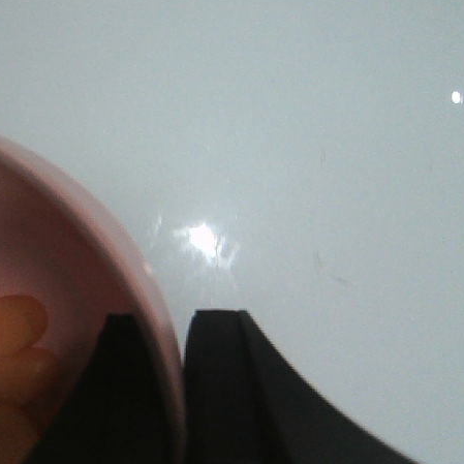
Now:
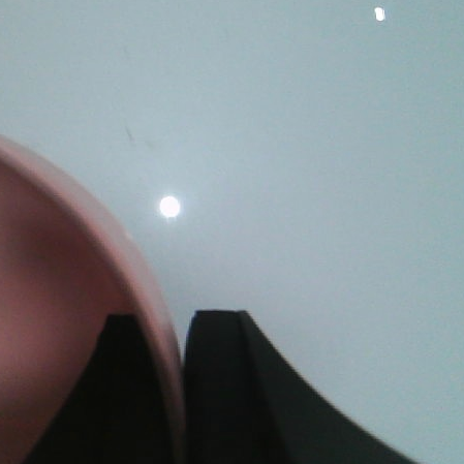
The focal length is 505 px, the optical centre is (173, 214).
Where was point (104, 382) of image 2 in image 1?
on the gripper
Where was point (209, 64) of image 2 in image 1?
[419, 226]
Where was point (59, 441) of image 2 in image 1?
on the gripper
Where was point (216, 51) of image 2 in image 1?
[428, 213]
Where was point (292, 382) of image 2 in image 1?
on the gripper
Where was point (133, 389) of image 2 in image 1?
on the gripper
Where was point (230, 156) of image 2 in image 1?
[432, 343]
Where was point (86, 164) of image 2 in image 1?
[277, 297]
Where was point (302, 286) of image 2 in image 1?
out of view
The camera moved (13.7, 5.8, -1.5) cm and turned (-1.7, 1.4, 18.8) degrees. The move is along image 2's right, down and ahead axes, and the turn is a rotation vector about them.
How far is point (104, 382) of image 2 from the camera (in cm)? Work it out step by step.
Same point in image 1: it moves with the camera, so can't triangulate
Depth by eye ≈ 8.4 cm
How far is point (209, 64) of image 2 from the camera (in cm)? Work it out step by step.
Same point in image 1: (419, 226)
Lens distortion: small
Without the rotation = (419, 226) rotated by (1.7, -1.4, -18.8) degrees = (393, 134)
Parallax in x = 393 − 209 = 184 px
Pixels from centre = 393 − 173 = 220 px
Depth = (focal length × move right − pixels from centre × move ahead) / parallax = (505 × 13.7 − 220 × (-1.5)) / 184 = (6918.5 − (-330)) / 184 = 7248.5 / 184 = 39.4 cm
